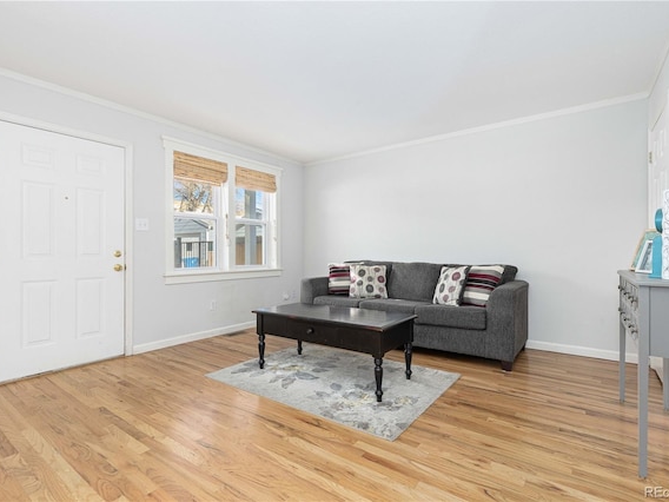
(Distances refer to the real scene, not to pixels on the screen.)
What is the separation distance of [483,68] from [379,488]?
277 cm

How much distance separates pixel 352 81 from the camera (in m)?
2.93

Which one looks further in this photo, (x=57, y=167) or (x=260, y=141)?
(x=260, y=141)

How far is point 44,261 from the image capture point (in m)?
3.06

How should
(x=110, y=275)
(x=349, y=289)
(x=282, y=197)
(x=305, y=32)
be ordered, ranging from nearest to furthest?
(x=305, y=32) → (x=110, y=275) → (x=349, y=289) → (x=282, y=197)

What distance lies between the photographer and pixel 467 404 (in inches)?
93.6

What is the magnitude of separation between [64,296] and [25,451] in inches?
63.1

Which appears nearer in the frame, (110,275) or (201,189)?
(110,275)

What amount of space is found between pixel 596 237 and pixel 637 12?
1940 mm

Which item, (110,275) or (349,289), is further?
(349,289)

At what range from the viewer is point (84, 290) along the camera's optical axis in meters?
3.30

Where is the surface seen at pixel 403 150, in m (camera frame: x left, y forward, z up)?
(-0.87, 4.63, 1.27)

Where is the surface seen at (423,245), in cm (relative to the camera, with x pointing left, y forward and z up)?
(-109, 446, 7)

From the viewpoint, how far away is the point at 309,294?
4.24 m

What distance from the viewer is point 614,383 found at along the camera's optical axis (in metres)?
2.70

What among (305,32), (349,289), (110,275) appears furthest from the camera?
(349,289)

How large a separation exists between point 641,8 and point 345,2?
1671 millimetres

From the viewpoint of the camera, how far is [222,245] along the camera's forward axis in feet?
14.9

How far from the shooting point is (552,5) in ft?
6.59

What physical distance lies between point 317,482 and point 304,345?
2243mm

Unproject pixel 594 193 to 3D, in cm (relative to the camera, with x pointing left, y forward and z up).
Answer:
(-244, 340, 54)

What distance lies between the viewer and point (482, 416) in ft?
7.24

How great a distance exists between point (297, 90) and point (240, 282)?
252cm
